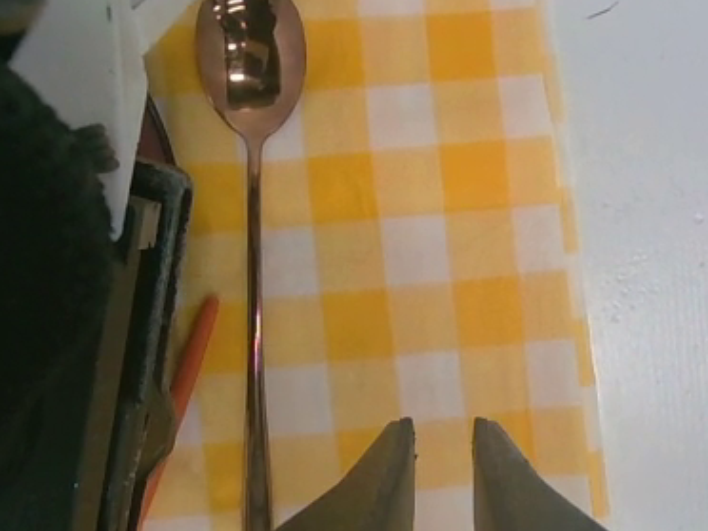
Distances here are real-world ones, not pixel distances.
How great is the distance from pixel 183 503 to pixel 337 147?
144 millimetres

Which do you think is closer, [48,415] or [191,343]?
[48,415]

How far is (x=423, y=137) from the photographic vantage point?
288 mm

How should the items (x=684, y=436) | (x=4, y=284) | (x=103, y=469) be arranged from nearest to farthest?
1. (x=4, y=284)
2. (x=103, y=469)
3. (x=684, y=436)

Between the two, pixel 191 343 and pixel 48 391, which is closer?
pixel 48 391

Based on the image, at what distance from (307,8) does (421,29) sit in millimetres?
43

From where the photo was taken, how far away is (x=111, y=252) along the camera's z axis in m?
0.147

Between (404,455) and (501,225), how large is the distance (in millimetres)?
176

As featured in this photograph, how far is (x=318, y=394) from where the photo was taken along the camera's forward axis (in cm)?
27.9

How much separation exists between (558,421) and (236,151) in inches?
6.23

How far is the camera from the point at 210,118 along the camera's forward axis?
290 millimetres

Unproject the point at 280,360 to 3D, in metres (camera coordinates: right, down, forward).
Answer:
(-0.027, 0.036, 0.281)

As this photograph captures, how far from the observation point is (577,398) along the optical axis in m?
0.275

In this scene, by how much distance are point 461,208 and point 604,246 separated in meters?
0.058

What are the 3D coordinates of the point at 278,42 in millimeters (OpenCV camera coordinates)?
(-25, -77, 275)

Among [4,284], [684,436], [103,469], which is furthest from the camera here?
[684,436]

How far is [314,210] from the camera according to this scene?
0.286 meters

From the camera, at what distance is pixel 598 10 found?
0.294 m

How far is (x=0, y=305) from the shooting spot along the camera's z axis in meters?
0.132

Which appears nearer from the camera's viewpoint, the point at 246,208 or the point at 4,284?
the point at 4,284

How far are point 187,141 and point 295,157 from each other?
0.040 metres

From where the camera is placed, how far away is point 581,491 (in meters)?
0.271

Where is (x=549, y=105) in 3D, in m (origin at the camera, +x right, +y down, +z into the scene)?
(0.076, -0.062, 0.291)
